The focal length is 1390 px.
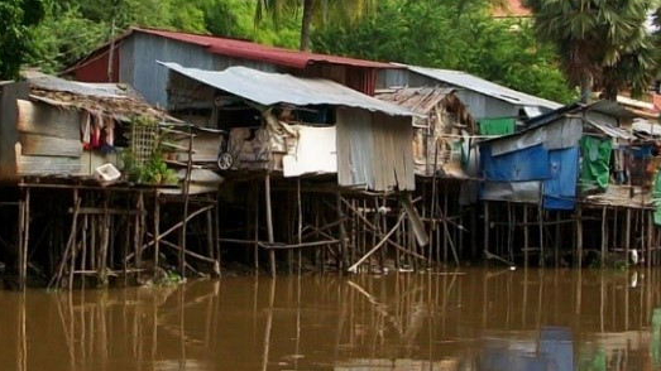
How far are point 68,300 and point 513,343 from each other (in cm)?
707

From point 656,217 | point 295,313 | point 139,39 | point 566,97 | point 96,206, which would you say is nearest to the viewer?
point 295,313

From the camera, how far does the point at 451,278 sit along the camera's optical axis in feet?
93.0

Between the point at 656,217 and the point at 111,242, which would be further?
the point at 656,217

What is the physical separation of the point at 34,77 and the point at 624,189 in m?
15.0

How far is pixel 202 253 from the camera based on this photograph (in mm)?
27671

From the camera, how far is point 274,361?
49.7ft

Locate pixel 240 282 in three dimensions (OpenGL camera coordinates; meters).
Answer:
(-1.59, -1.71, -25.03)

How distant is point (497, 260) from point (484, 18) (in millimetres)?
15245

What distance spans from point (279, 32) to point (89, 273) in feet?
74.2

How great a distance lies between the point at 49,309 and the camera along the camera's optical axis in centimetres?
1963

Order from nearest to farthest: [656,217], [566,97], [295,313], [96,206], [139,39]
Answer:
[295,313], [96,206], [139,39], [656,217], [566,97]

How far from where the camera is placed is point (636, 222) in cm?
3527

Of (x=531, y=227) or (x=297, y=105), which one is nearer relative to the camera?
(x=297, y=105)

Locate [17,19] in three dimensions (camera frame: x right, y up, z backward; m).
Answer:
(-4.47, 2.38, -20.02)

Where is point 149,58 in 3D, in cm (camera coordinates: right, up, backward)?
(-369, 261, -2856)

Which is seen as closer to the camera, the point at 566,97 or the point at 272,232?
the point at 272,232

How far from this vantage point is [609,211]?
33934 millimetres

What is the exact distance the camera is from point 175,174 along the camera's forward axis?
80.4 feet

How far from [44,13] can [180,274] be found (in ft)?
20.5

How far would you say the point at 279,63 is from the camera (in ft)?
97.2

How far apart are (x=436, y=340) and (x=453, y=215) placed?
51.1 ft

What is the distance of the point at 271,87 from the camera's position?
1039 inches
